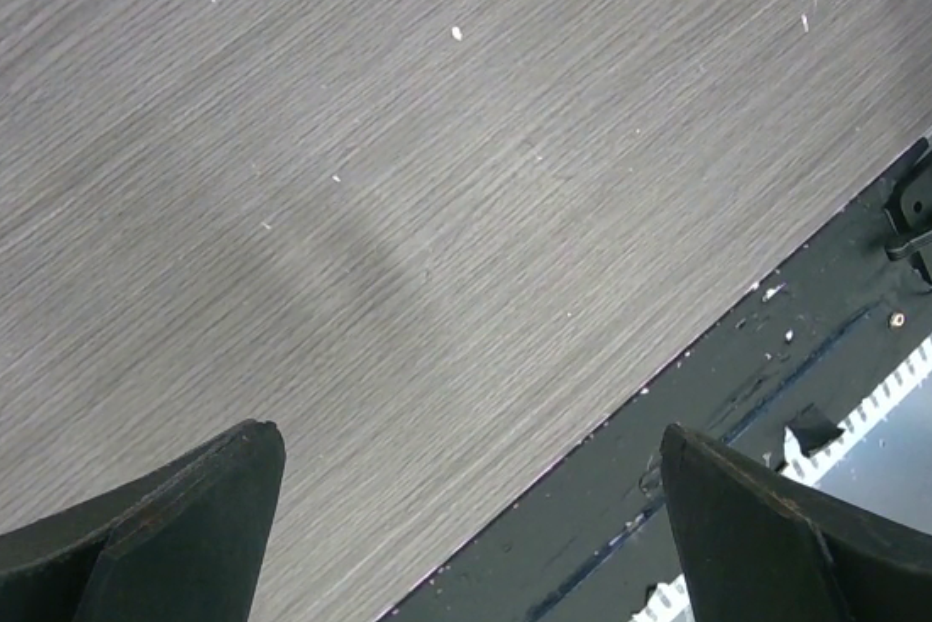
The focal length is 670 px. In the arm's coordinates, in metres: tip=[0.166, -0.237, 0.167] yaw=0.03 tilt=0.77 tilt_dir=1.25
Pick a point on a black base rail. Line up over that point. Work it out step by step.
Black base rail: pixel (619, 551)
Spot straight below the gripper: (361, 339)
Offset right in the picture ≈ 0.133 m
Offset up in the picture ≈ -0.122 m
Picture right, in the arm's axes = (cos(yaw), sin(yaw)) = (cos(0.03), sin(0.03)) = (1.000, 0.030)
Picture up, in the arm's axes = (-sin(yaw), cos(yaw)) = (-0.030, 1.000)
Move = offset right · picture right + offset up · picture up = 0.133 · (1.000, 0.030) + (-0.122) · (-0.030, 1.000) = (0.137, -0.118) m
New position = tip + move = (0.166, -0.237) + (0.137, -0.118) = (0.303, -0.355) m
Distance to move = √(0.137² + (-0.118)²) = 0.181 m
Lined up already (within 0.02 m)? 0.181 ≥ 0.02, so no
